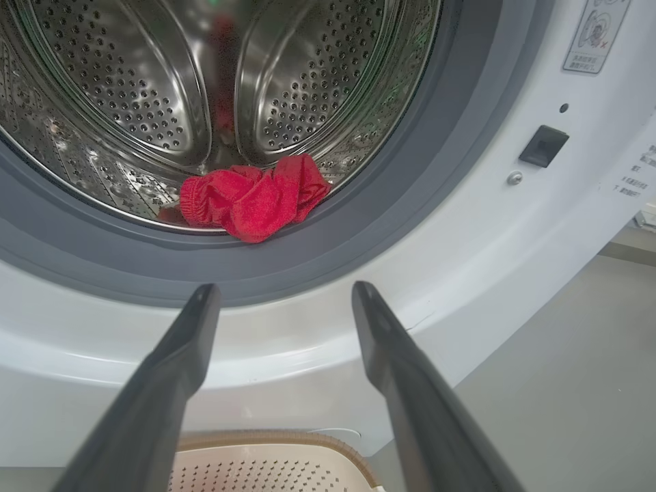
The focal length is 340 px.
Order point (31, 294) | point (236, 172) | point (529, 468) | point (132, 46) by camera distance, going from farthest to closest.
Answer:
1. point (529, 468)
2. point (132, 46)
3. point (236, 172)
4. point (31, 294)

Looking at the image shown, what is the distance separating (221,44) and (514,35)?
1.255 ft

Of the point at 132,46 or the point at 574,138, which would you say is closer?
the point at 574,138

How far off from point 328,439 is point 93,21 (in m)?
0.530

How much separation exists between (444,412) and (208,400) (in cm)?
26.4

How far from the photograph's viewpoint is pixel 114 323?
0.220 metres

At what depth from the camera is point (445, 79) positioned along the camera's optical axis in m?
0.191

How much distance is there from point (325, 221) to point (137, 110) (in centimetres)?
35.1

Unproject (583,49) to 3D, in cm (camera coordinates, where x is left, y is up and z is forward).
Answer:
(-12.5, 9.6, 16.9)

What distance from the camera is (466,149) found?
0.190 meters

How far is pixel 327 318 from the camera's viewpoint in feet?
0.881

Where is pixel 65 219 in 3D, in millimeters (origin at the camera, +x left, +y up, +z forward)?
(173, 18, 197)

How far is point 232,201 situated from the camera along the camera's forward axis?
241 mm

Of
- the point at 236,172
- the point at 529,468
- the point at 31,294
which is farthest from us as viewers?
the point at 529,468

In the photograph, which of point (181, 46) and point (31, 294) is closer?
point (31, 294)

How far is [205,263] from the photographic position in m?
0.229

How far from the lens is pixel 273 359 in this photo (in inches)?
10.84

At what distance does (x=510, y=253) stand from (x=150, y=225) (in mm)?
266

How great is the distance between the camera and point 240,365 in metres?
0.270

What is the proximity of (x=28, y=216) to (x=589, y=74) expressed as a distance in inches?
12.48

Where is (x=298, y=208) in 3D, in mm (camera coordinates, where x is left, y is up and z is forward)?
(23, 29, 259)

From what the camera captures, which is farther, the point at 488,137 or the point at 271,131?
the point at 271,131

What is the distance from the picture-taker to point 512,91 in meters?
0.174
